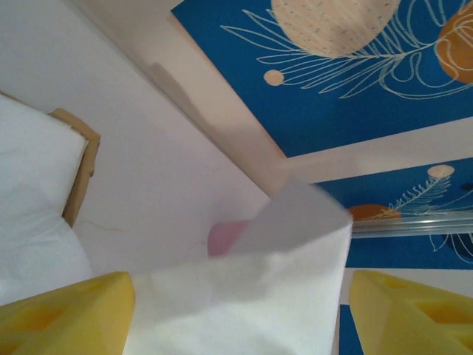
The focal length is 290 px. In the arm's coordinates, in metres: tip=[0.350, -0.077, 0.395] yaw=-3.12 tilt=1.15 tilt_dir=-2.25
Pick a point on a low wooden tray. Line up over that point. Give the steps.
Low wooden tray: pixel (82, 174)
Going straight down, the gripper lands: left of the image
Gap right in the image ≈ 0.099 m
Gap up in the image ≈ 0.136 m
Image right, in the arm's axes = (cos(yaw), sin(yaw)) = (cos(-3.12), sin(-3.12)) = (-1.000, -0.022)
Image up, in the arm's axes = (-sin(yaw), cos(yaw)) = (0.022, -1.000)
Move = gap right · image right + gap up · image up = 0.099 · (-1.000, -0.022) + 0.136 · (0.022, -1.000) = (-0.096, -0.138) m
New position = tip + move = (0.350, -0.077) + (-0.096, -0.138) = (0.254, -0.215) m
Distance to move = √((-0.096)² + (-0.138)²) = 0.168 m
Lined up before the move (within 0.02 m)? 0.168 ≥ 0.02, so no
